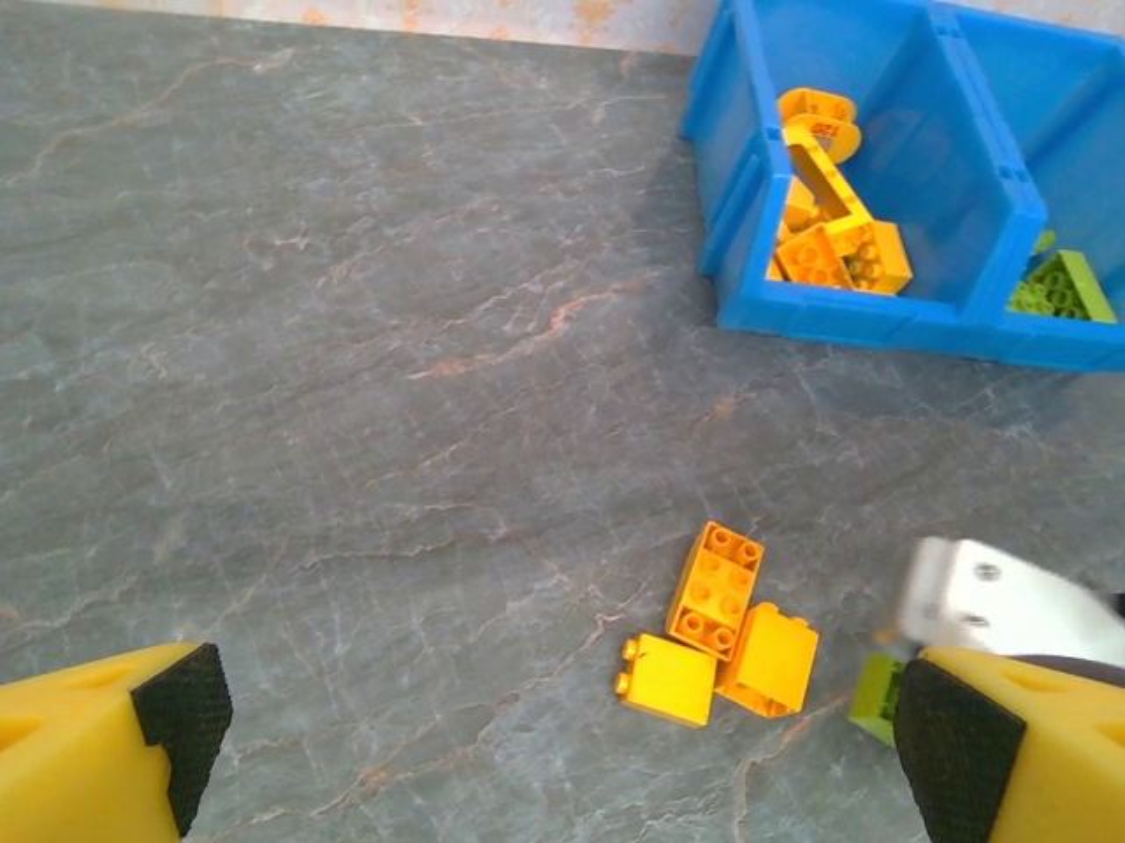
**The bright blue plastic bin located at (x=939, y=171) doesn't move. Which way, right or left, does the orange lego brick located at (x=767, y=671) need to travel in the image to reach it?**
Right.

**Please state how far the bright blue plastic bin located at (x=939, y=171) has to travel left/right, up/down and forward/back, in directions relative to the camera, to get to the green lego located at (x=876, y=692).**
Left: 9.8 cm; down: 28.6 cm; back: 12.1 cm.

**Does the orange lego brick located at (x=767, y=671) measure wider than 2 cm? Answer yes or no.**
Yes.

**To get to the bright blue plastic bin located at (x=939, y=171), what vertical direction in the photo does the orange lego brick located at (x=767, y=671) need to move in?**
Up.

